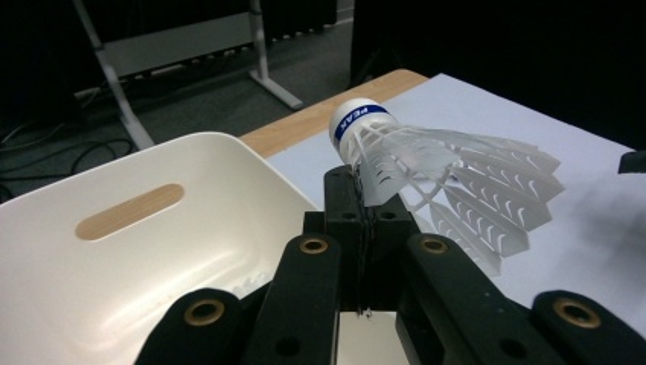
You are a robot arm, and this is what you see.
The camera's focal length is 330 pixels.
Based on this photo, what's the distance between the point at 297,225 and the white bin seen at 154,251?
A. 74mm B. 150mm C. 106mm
B
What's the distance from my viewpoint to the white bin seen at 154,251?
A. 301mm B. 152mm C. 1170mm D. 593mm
A
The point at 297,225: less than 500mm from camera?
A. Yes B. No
A
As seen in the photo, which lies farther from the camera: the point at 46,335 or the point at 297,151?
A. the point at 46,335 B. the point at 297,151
B
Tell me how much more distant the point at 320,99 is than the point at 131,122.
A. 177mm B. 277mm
B
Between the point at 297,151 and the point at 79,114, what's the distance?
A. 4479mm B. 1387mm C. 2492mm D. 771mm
B
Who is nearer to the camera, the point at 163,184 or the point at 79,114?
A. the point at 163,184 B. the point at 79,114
A
